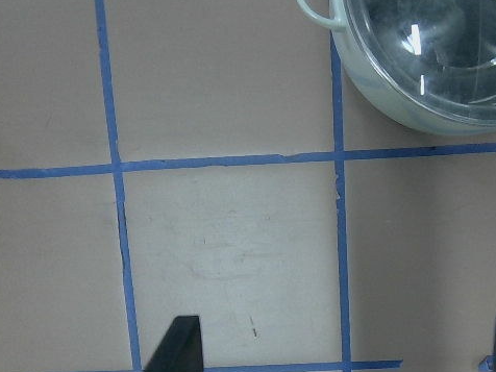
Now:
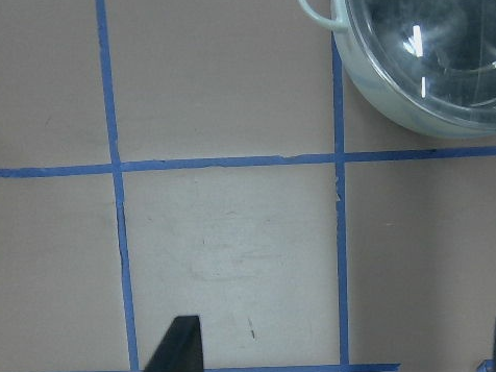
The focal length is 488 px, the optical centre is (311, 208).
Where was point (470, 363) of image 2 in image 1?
[472, 359]
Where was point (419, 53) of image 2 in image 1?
[417, 52]
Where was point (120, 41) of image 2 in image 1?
[119, 41]
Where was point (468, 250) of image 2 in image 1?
[468, 247]
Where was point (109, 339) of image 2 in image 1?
[111, 339]
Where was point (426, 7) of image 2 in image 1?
[424, 6]
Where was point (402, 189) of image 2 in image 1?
[402, 186]
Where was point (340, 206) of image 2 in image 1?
[340, 205]
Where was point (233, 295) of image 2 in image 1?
[235, 294]
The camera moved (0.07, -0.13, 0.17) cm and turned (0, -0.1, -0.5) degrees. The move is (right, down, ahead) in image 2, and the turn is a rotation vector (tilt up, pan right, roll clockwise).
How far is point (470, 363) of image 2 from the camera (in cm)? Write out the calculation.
In image 1: (472, 359)
Lens distortion: small
Without the rotation = (472, 359) rotated by (0, 0.1, 0.5) degrees = (472, 360)
Disparity in y = 360 - 363 = -3 px, too small to triangulate
Estimated depth ~ 55.0 cm
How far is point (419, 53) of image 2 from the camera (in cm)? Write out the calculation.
In image 1: (417, 52)
Lens distortion: small
Without the rotation = (417, 52) rotated by (0, 0.1, 0.5) degrees = (419, 53)
Disparity in x = 419 - 419 = 0 px, too small to triangulate
Estimated depth ~ 45.3 cm
